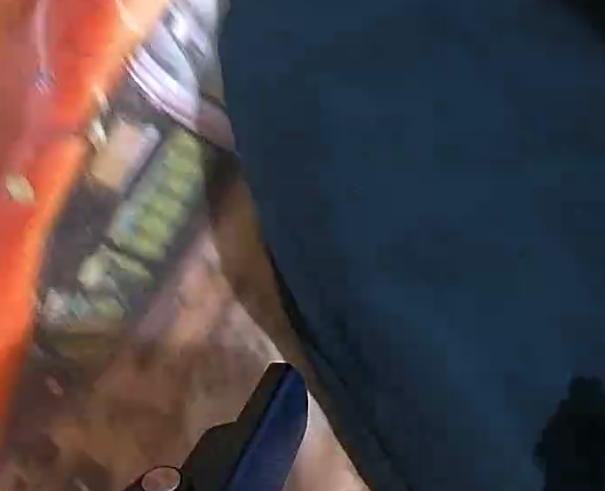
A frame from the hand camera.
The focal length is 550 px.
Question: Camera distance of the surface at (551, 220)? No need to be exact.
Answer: I'd say 12 cm.

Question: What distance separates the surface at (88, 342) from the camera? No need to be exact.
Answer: It's about 16 cm away.

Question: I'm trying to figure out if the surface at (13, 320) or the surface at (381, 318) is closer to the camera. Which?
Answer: The closer one is the surface at (381, 318).

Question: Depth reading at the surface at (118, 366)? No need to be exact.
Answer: The depth is 16 cm.

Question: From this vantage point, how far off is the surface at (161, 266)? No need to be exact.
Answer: Roughly 17 cm from the viewpoint.

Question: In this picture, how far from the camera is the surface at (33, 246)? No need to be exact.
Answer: Roughly 18 cm from the viewpoint.

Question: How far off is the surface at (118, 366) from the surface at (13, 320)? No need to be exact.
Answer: I'd say 5 cm.

